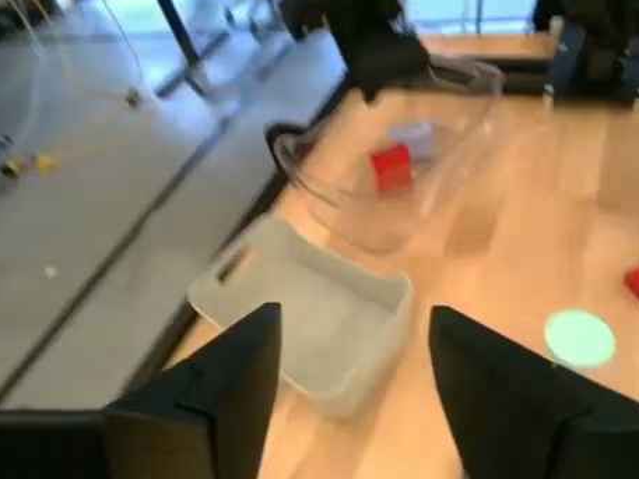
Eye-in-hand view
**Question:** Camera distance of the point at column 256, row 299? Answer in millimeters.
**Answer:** Around 529 millimeters.

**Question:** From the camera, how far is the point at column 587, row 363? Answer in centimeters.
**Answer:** Around 30.7 centimeters.

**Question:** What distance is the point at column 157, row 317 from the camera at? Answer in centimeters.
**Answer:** Around 162.3 centimeters.

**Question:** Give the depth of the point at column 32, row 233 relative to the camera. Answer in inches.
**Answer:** Around 84.4 inches.

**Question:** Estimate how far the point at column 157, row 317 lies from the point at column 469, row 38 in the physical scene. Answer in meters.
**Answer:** Around 1.350 meters.

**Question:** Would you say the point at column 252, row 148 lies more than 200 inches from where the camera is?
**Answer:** Nope.

